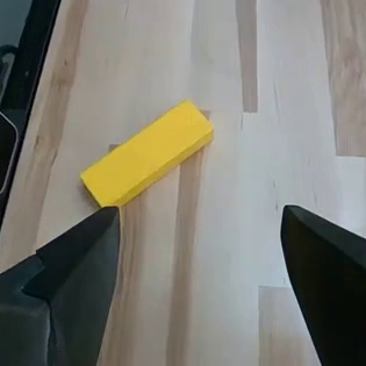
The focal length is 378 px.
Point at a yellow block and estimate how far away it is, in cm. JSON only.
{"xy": [147, 156], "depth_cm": 20.5}
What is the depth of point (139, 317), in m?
0.185
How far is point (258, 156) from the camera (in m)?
0.215
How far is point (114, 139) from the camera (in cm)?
22.7
